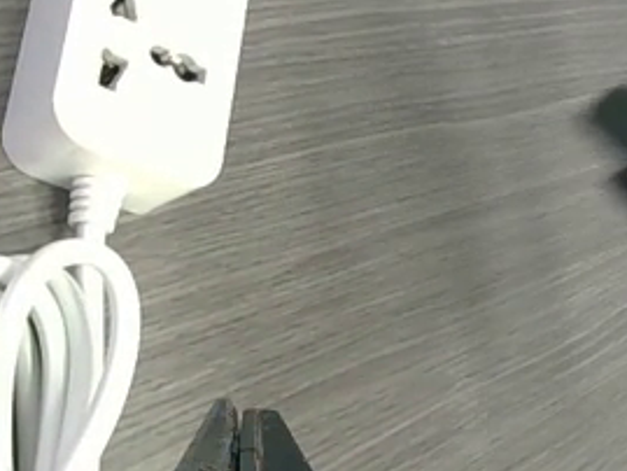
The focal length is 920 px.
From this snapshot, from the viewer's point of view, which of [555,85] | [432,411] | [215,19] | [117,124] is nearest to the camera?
[117,124]

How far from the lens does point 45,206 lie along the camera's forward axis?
0.790 ft

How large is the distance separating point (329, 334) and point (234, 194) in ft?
0.183

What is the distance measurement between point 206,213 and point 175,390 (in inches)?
2.13

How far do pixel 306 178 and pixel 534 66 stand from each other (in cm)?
14.7

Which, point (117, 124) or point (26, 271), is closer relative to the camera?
point (26, 271)

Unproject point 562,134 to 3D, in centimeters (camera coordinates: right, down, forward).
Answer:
(10.8, -4.3, 40.7)

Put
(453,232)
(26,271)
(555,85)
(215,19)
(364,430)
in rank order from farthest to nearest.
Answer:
(555,85), (453,232), (364,430), (215,19), (26,271)

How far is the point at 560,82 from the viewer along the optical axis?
0.412m

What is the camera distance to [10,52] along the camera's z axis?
24.2 cm

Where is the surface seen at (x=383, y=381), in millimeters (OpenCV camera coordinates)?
(24, 50, 310)

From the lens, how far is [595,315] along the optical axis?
0.400 metres

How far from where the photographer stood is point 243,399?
271 millimetres

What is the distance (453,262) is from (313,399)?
0.286ft

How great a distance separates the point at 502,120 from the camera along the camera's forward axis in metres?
0.379

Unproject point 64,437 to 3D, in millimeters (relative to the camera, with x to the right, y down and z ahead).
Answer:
(-58, 47, 207)

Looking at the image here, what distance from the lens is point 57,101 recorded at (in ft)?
0.708

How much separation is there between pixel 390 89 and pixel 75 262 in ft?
0.541

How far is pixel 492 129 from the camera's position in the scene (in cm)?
37.5

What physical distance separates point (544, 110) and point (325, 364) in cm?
17.0

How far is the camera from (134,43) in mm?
233

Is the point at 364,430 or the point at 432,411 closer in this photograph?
the point at 364,430

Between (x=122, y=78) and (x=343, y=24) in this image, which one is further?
(x=343, y=24)
